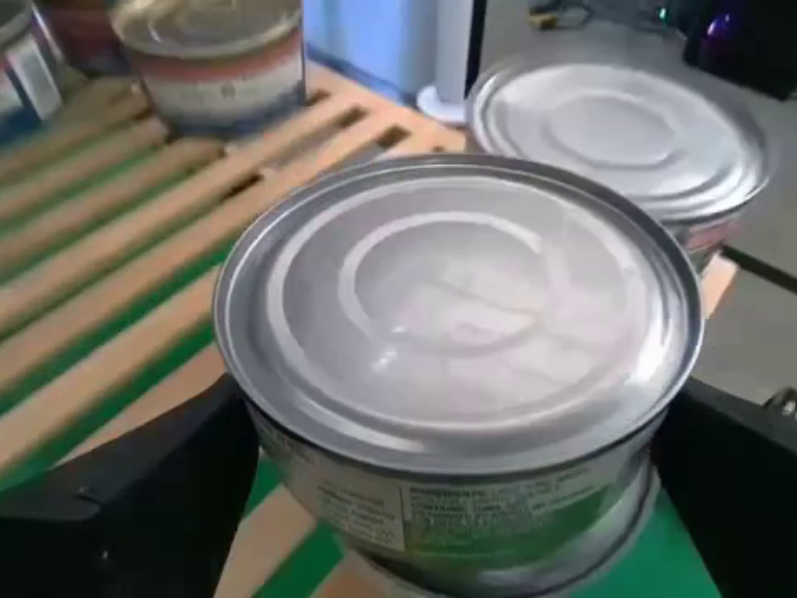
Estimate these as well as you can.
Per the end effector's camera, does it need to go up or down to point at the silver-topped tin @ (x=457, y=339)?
Needs to go up.
